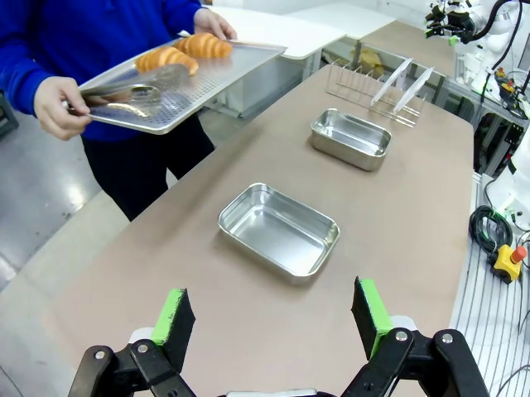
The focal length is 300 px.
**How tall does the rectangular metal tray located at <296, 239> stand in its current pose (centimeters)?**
3.7cm

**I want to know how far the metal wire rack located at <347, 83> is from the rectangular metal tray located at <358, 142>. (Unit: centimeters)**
34.2cm

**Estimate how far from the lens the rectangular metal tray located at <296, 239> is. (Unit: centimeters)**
53.6cm

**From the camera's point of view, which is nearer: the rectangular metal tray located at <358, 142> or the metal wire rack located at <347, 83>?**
the rectangular metal tray

